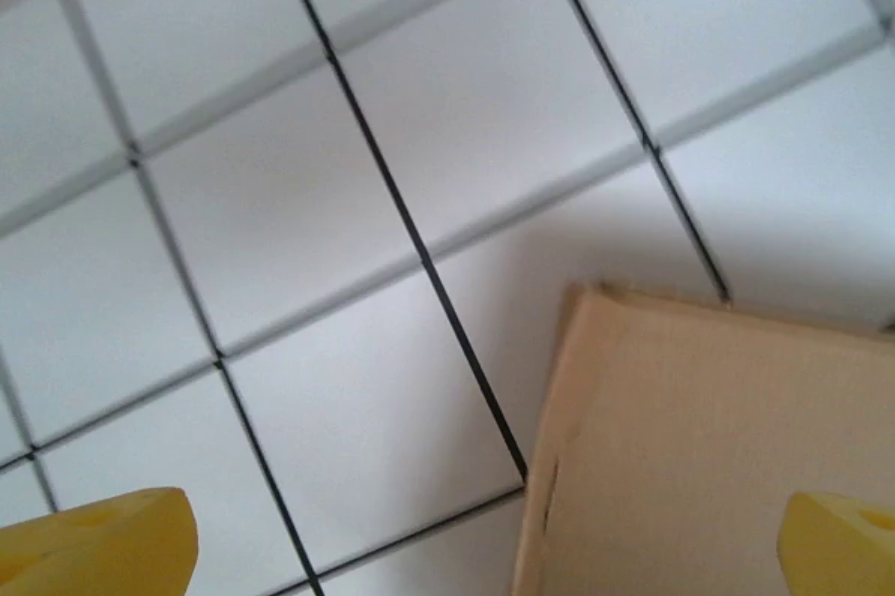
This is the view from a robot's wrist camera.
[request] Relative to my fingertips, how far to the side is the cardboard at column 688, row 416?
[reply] Right 79 millimeters.
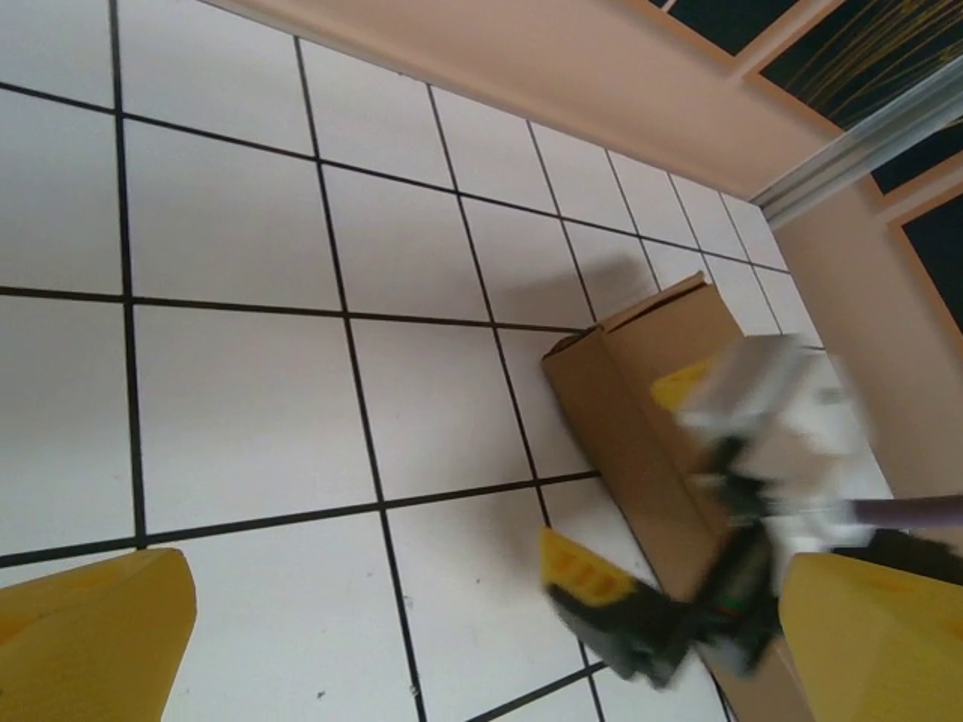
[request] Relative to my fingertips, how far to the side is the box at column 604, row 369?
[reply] Right 70 millimeters.
